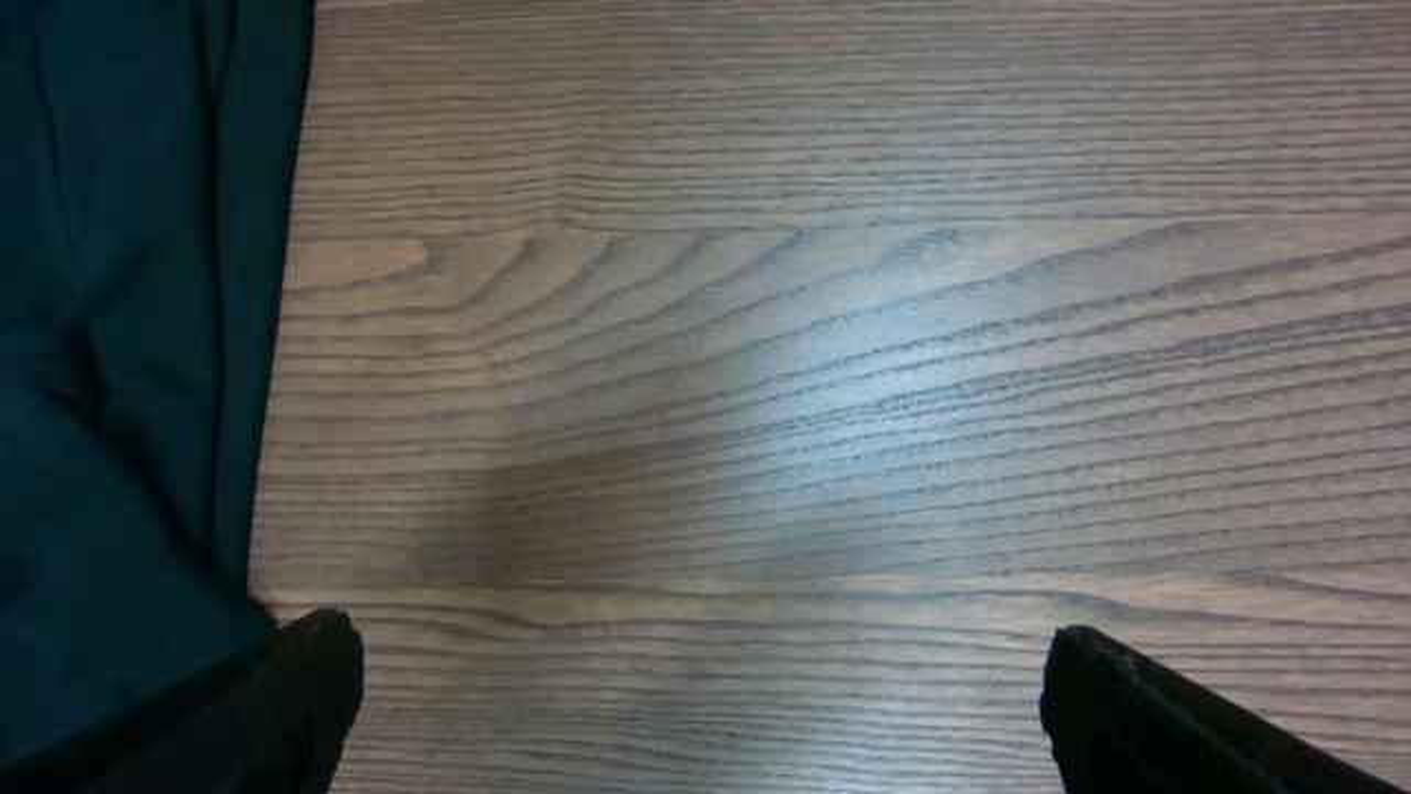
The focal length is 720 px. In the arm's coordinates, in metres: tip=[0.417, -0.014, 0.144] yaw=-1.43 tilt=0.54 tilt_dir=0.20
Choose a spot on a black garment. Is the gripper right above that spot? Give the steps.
Black garment: at (148, 84)
Where the gripper would land: (719, 534)
Gap right in the picture ≈ -0.198 m
Gap up in the picture ≈ 0.153 m
Picture right, in the arm's axes = (cos(yaw), sin(yaw)) = (cos(-1.43), sin(-1.43)) = (0.140, -0.990)
Picture up, in the arm's axes = (-sin(yaw), cos(yaw)) = (0.990, 0.140)
Move = gap right × picture right + gap up × picture up = -0.198 × (0.140, -0.990) + 0.153 × (0.990, 0.140) = (0.124, 0.217) m
Goal = tip + move = (0.417, -0.014) + (0.124, 0.217) = (0.541, 0.203) m
Distance to move = √(0.124² + 0.217²) = 0.250 m
Lined up (within 0.02 m)? 0.250 ≥ 0.02, so no
